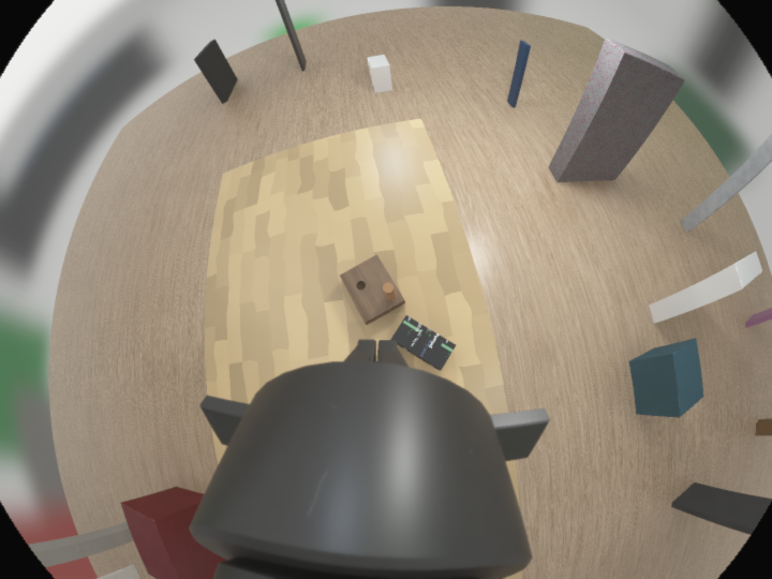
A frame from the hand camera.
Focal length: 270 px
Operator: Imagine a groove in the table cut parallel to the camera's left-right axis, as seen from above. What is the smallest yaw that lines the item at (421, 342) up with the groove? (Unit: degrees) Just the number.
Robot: 33
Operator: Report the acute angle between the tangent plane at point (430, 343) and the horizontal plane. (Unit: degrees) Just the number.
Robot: 0
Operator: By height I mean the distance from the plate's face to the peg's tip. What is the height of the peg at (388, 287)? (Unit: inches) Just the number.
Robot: 2
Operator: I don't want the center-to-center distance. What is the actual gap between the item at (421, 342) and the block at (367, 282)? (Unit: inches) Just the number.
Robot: 1
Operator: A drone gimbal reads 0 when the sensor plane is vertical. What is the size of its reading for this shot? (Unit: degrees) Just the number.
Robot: 71
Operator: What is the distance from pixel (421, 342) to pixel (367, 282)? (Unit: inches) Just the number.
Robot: 6
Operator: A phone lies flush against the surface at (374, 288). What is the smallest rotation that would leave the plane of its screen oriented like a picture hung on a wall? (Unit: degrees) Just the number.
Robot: 90
